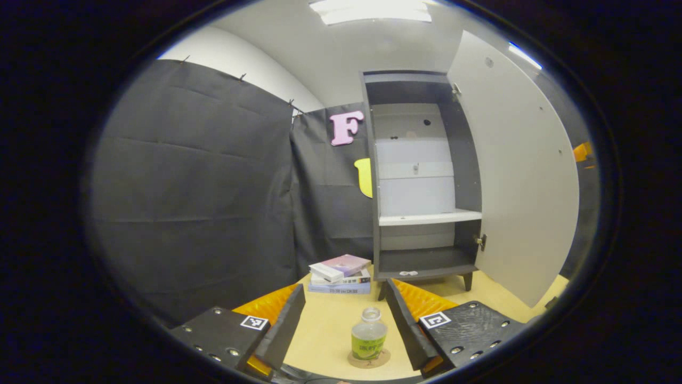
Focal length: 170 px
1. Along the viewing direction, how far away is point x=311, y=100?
2671mm
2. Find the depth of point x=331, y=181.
1245mm
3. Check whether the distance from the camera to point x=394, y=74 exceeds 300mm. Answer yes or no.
yes
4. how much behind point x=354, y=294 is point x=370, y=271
113mm
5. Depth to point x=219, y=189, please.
758mm
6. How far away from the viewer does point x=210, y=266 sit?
598mm
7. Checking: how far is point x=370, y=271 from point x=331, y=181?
770mm
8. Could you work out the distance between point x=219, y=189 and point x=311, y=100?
2702mm
